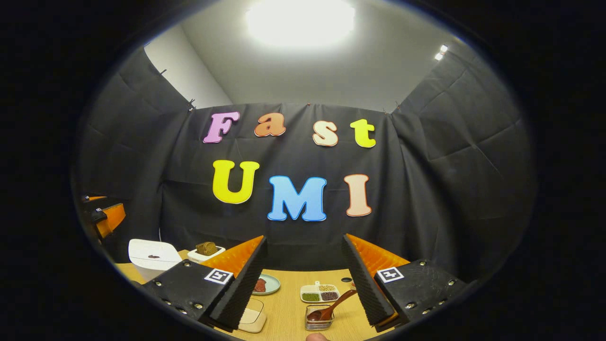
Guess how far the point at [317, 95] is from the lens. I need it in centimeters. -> Its depth is about 229.8cm.
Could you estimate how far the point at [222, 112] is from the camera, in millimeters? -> 1058mm or so.
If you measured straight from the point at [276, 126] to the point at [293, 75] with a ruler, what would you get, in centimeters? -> The distance is about 149.9cm.
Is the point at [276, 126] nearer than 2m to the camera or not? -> yes
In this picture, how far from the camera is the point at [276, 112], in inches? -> Estimated at 44.5in.
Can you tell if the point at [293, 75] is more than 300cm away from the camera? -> no
